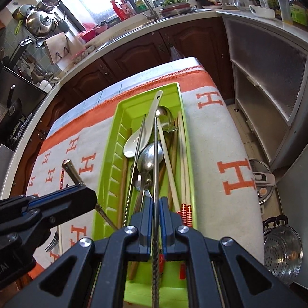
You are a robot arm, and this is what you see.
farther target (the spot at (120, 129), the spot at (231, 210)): spot at (120, 129)
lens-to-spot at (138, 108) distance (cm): 26
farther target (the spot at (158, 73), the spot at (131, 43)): spot at (131, 43)
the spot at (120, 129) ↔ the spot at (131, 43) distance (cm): 71
